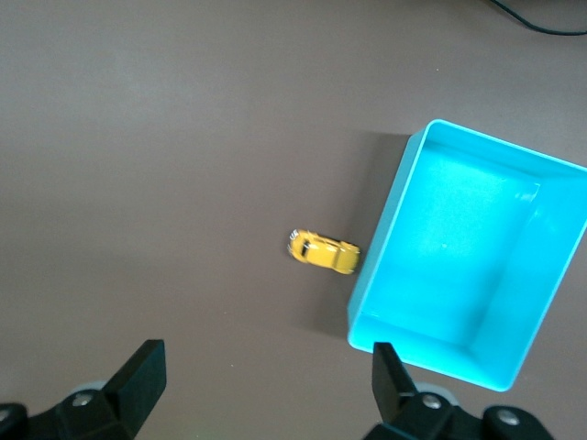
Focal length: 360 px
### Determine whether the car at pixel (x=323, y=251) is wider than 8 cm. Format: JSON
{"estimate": false}

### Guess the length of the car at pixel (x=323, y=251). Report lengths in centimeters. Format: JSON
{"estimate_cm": 11.1}

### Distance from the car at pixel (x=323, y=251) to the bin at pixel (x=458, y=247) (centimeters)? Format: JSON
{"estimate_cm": 21.5}

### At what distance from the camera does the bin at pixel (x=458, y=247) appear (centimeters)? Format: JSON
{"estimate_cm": 55.8}

